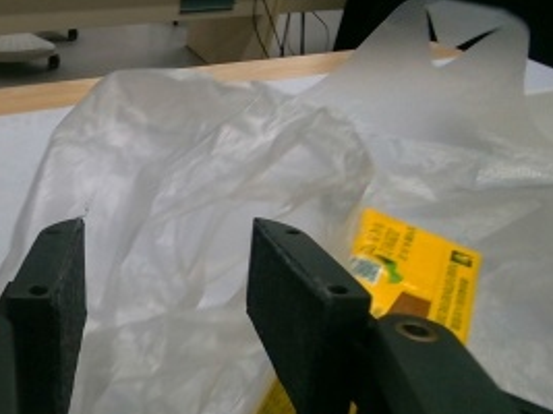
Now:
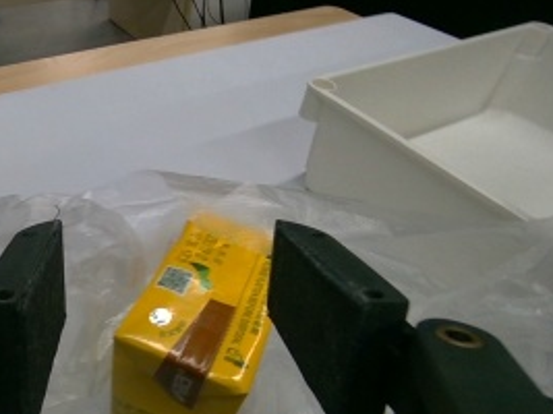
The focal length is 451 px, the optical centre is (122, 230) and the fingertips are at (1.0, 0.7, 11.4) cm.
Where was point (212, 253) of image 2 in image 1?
[397, 246]
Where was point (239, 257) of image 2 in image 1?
[424, 251]
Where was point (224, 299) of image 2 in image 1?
[417, 292]
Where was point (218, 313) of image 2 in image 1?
[412, 308]
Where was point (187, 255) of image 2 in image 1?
[372, 247]
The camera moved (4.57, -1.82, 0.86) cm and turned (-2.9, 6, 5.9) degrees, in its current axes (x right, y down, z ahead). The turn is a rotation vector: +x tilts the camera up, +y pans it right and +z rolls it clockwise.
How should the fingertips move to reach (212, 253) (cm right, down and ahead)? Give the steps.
Match in image 1: (397, 246)
Lens distortion: small
With the camera's turn undone = (397, 246) rotated by (2.9, -6, -5.9) degrees = (335, 198)
Disparity in x = 335 − 212 = 123 px
Pixels from centre = 335 − 122 = 213 px
Depth = (focal length × move right − pixels from centre × move ahead) ÷ disparity = (451 × 4.57 − 213 × 0.86) ÷ 123 = (2061.07 − 183.18) ÷ 123 = 1877.89 ÷ 123 = 15.3 cm
Right of the camera = (x − centre x) × depth ÷ focal length = (212 − 122) × 15.3 ÷ 451 = 3.1 cm
Down from the camera = (y − centre y) × depth ÷ focal length = (253 − 230) × 15.3 ÷ 451 = 0.8 cm
Offset = (right, down, depth) − fingertips = (3.1, 0.8, 15.3) − (1.0, 0.7, 11.4) = (2.1, 0.1, 3.9) cm
Between the fingers? no
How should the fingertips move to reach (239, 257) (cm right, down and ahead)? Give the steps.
Match in image 1: (424, 251)
Lens distortion: small
With the camera's turn undone = (424, 251) rotated by (2.9, -6, -5.9) degrees = (359, 201)
Disparity in x = 359 − 239 = 120 px
Pixels from centre = 359 − 122 = 237 px
Depth = (focal length × move right − pixels from centre × move ahead) ÷ disparity = (451 × 4.57 − 237 × 0.86) ÷ 120 = (2061.07 − 203.82) ÷ 120 = 1857.25 ÷ 120 = 15.5 cm
Right of the camera = (x − centre x) × depth ÷ focal length = (239 − 122) × 15.5 ÷ 451 = 4.0 cm
Down from the camera = (y − centre y) × depth ÷ focal length = (257 − 230) × 15.5 ÷ 451 = 0.9 cm
Offset = (right, down, depth) − fingertips = (4.0, 0.9, 15.5) − (1.0, 0.7, 11.4) = (3.0, 0.2, 4.1) cm
Between the fingers? no
